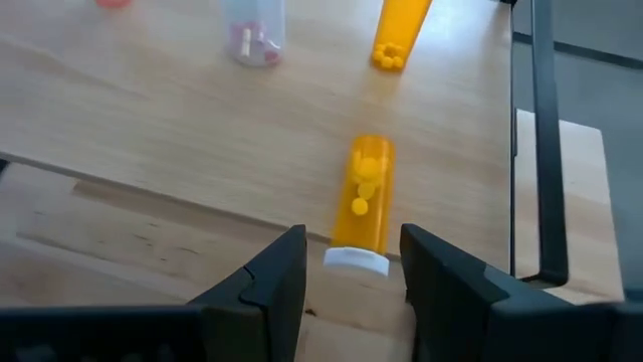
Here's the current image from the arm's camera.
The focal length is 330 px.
Operator: The upright orange bottle at (401,33): how much farther than the spot at pixel (425,284) (cm)? Roughly is fine.
Robot: Approximately 9cm.
Operator: From where this photo was taken, how far away is the spot at pixel (552,41) (cm)? Roughly is fine.
Robot: Roughly 17cm.
Operator: Give me the range from the camera to the spot at pixel (94,173). I need it in cm. Roughly is fine.
Robot: I'd estimate 16cm.
